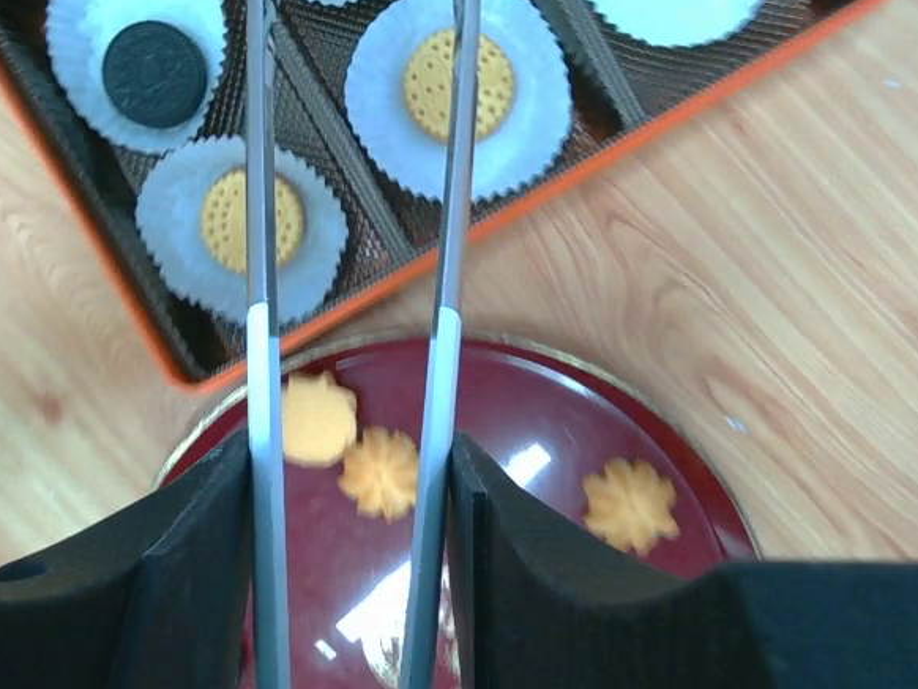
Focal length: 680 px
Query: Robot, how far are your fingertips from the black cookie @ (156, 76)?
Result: about 23.1 centimetres
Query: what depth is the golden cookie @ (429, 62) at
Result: about 29.2 centimetres
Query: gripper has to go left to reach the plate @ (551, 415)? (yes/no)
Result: no
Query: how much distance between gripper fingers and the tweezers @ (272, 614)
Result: about 3.9 centimetres
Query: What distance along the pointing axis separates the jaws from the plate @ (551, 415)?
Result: about 10.1 centimetres
